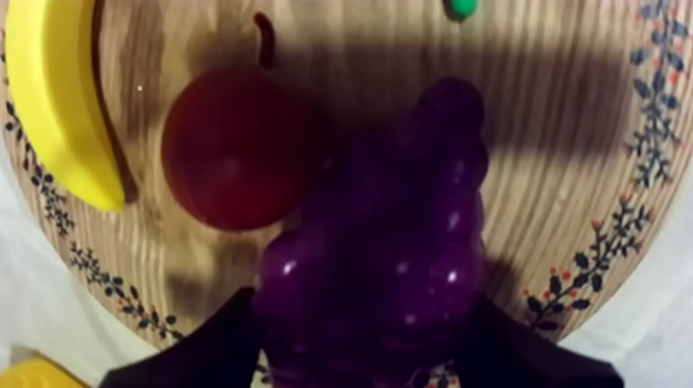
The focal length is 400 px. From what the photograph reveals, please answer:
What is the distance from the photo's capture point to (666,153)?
11.3 cm

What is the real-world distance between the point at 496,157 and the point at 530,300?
0.206 ft

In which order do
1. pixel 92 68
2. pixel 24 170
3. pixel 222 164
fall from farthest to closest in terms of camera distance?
pixel 24 170 → pixel 92 68 → pixel 222 164

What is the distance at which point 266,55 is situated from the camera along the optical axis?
0.134 metres

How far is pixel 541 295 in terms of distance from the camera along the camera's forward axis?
145 millimetres

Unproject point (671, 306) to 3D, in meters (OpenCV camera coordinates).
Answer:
(0.167, 0.056, 0.148)

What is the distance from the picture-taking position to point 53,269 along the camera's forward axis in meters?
0.208

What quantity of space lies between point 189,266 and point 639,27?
213 millimetres

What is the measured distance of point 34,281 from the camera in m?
0.219

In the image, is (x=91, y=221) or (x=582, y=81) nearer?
(x=582, y=81)

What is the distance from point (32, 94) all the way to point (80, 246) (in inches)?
3.73

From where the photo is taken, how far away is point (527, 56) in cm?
11.8

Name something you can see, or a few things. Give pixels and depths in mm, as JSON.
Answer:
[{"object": "banana", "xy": [57, 92], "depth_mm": 121}, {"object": "round wooden board", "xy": [578, 134], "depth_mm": 123}, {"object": "small red fruit", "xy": [237, 150], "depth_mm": 102}]

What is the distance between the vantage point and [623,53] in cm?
10.9

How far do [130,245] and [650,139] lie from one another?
231 millimetres

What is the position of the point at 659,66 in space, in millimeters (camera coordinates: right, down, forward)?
(113, -47, 105)

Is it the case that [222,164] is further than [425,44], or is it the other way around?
[425,44]

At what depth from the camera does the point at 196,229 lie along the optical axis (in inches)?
6.61
